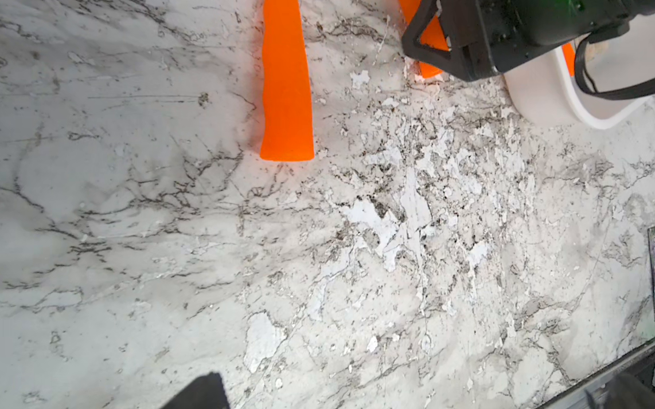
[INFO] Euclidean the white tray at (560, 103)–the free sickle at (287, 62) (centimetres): 20.8
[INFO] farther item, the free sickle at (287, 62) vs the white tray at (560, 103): white tray
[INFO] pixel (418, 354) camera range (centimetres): 28.7
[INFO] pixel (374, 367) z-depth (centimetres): 27.4
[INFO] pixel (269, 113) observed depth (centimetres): 23.0
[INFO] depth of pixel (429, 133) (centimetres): 29.1
